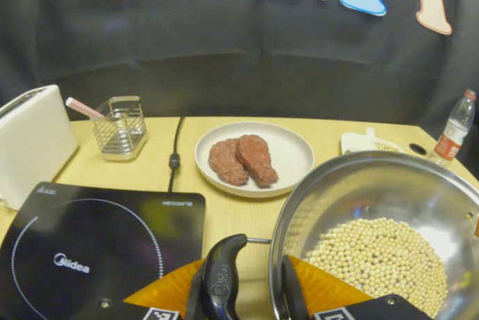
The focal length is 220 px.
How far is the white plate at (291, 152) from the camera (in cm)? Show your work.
Real size ≈ 20.8 cm
Edge pixels: (195, 160), (314, 160)
Apparent size = 314 - 195 = 119 px
Distance from the camera = focal length · real size / apparent size = 220 · 20.8 / 119 = 38.5 cm
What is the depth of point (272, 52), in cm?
47.4
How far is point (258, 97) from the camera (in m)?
0.550
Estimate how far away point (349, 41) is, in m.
0.451
